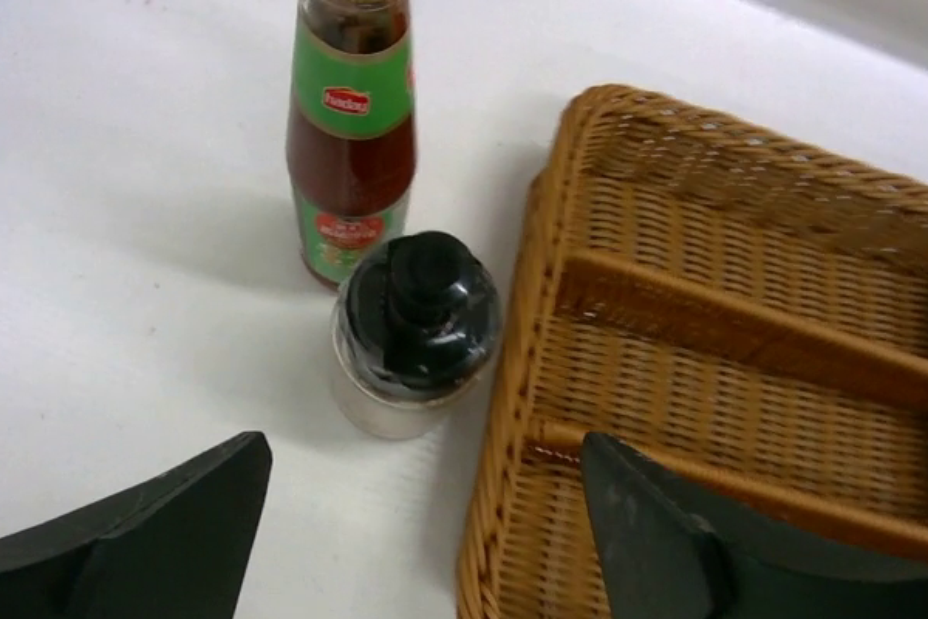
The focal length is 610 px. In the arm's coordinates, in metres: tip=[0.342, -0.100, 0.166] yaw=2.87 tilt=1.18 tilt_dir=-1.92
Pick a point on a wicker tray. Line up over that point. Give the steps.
Wicker tray: at (650, 300)
Spot straight below the gripper: (372, 505)
Gap right in the picture: about 0.131 m
Gap up in the picture: about 0.098 m
Picture right, in the arm's axes = (cos(yaw), sin(yaw)) = (cos(2.87), sin(2.87)) = (-0.963, 0.268)
Picture up, in the arm's axes = (-sin(yaw), cos(yaw)) = (-0.268, -0.963)
Move = gap right * picture right + gap up * picture up = 0.131 * (-0.963, 0.268) + 0.098 * (-0.268, -0.963) = (-0.152, -0.059) m
Target = tip + move = (0.342, -0.100) + (-0.152, -0.059) = (0.190, -0.159) m
Distance to move = sqrt((-0.152)^2 + (-0.059)^2) = 0.163 m
Lined up already (within 0.02 m)? 0.163 >= 0.02, so no
